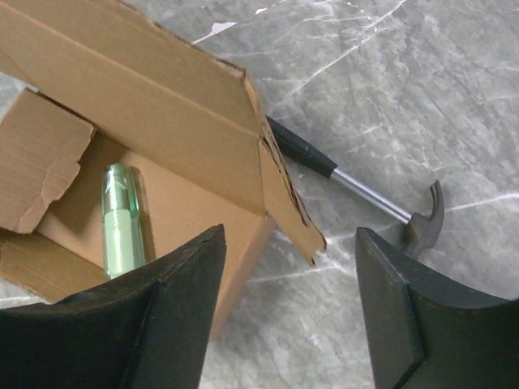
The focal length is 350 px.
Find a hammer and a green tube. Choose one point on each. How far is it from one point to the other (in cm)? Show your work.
Hammer: at (422, 226), depth ≈ 24.2 cm
Green tube: at (124, 250), depth ≈ 26.5 cm
Gap across the image ≈ 21.9 cm
Depth gap = 26.5 - 24.2 = 2.3 cm
Straight-line distance = √(gap across the image² + depth gap²) = √(21.9² + 2.3²) = 22.0 cm
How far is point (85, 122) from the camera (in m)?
0.247
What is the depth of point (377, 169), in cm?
26.8
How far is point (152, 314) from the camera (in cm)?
7.7
